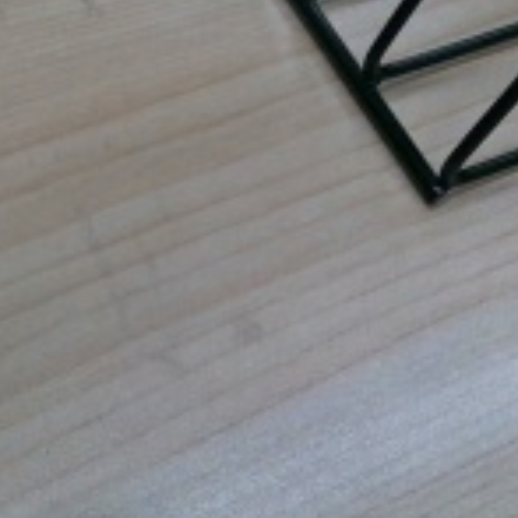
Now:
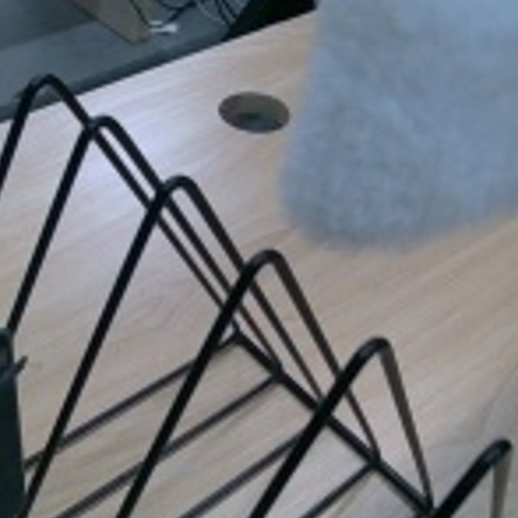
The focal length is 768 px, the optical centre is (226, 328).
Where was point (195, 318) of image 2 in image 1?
out of view
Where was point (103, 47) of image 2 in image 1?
out of view
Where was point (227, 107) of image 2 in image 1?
out of view
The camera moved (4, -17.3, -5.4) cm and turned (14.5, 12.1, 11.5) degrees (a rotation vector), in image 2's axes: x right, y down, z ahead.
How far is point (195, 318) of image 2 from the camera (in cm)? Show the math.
Match in image 1: out of view, so can't triangulate
Depth by eye: about 39.4 cm
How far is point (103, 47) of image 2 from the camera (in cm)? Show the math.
Match in image 1: out of view, so can't triangulate
Depth by eye: about 171.7 cm
